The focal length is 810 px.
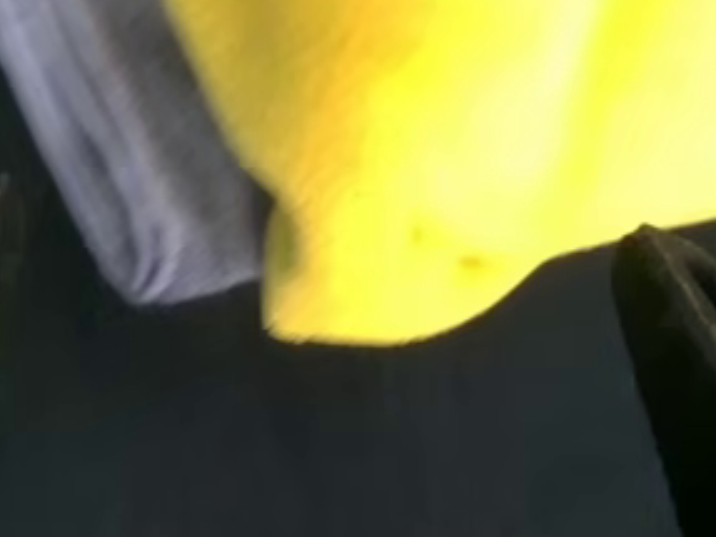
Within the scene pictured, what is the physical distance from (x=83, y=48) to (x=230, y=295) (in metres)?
0.100

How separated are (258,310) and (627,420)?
18.4 centimetres

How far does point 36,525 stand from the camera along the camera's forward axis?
0.731 ft

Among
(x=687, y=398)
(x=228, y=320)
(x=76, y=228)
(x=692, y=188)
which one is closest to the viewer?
(x=687, y=398)

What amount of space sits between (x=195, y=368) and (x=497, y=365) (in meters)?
0.120

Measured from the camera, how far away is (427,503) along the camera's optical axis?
1.000ft

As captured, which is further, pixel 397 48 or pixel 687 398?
pixel 397 48

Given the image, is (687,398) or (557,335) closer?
(687,398)

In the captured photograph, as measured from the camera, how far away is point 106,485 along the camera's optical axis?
23.2 cm

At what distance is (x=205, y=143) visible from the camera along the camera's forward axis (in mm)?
177

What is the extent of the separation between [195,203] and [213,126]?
1.9 cm

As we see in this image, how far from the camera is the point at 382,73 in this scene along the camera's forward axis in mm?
137

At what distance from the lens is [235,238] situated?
18.0 cm

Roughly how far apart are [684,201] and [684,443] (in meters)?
0.082

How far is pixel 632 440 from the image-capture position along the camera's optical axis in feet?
1.183

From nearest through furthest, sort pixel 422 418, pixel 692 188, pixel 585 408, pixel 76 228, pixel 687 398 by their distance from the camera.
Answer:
pixel 687 398 < pixel 692 188 < pixel 76 228 < pixel 422 418 < pixel 585 408

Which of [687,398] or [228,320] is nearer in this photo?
[687,398]

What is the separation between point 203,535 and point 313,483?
1.64 inches

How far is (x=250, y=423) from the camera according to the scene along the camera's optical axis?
25.6 centimetres

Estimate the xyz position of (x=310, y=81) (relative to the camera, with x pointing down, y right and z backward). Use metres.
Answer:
(-0.031, -0.008, -0.137)

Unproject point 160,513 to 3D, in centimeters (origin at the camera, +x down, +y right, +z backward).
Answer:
(7.7, -6.2, -24.5)

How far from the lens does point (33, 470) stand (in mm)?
219

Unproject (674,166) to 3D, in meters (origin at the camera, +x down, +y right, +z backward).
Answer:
(-0.020, 0.061, -0.170)
